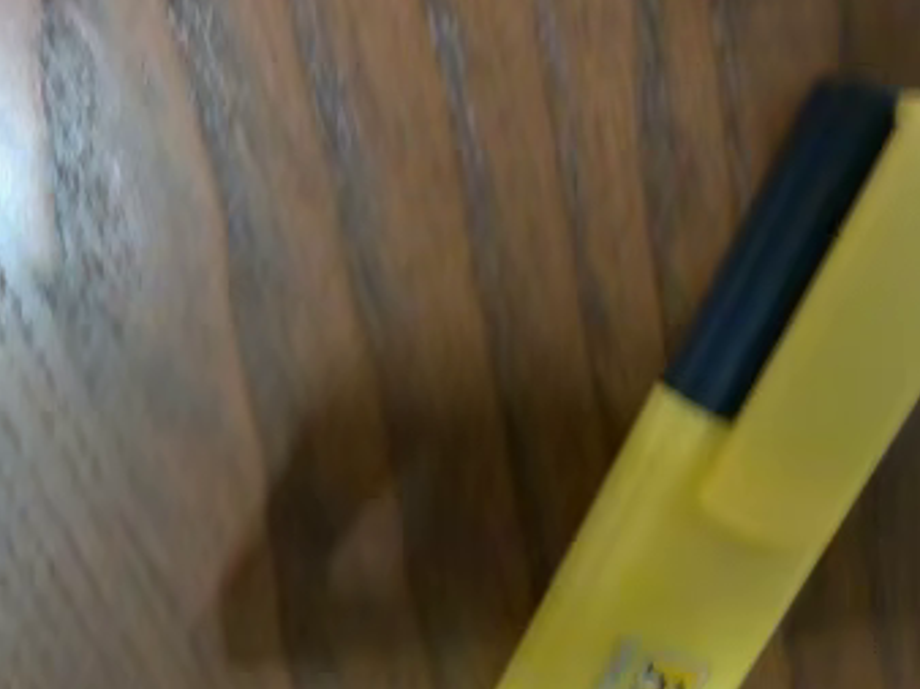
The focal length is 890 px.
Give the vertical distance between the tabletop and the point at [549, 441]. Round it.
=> ~0.00 metres
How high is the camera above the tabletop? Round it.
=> ~0.09 metres
